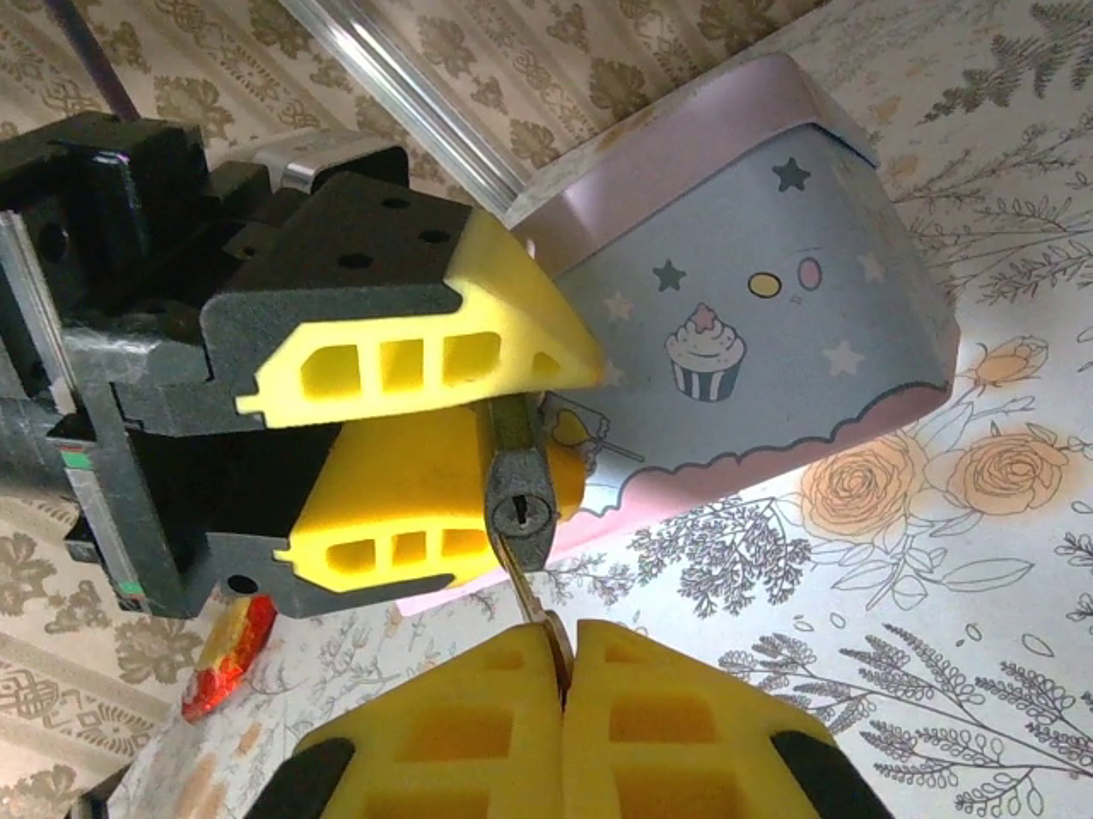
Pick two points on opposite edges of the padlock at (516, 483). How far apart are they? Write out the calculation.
Physical span ≈ 1.1 cm
Edge pixels: (487, 483), (552, 483)
Apparent span = 552 - 487 = 65 px
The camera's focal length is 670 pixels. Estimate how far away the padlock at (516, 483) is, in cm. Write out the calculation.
Depth = focal length × physical span / apparent span = 670 × 1.1 / 65 = 11.3 cm
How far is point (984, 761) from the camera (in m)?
0.144
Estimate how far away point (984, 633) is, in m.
0.160
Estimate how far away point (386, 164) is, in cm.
18.9
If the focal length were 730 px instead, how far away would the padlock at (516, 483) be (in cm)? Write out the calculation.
Depth = focal length × physical span / apparent span = 730 × 1.1 / 65 = 12.4 cm
